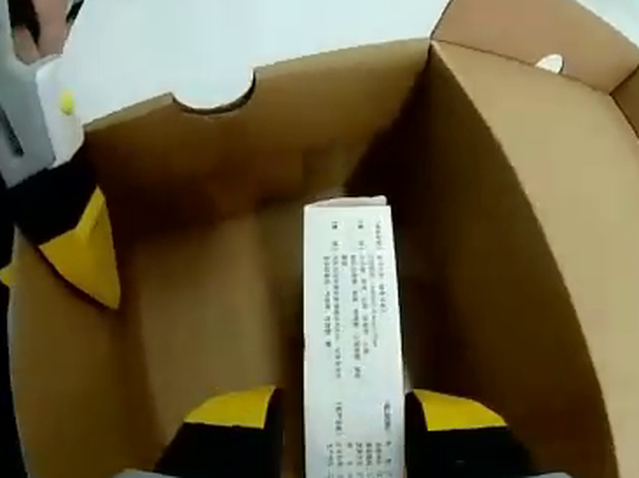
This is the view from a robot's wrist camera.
the surface at <91, 164> distance from viewpoint (inches) = 4
camera proximity the surface at <407, 419> vs the surface at <467, 285> = surface at <407, 419>
depth reading for the surface at <168, 358> (inches) = 6
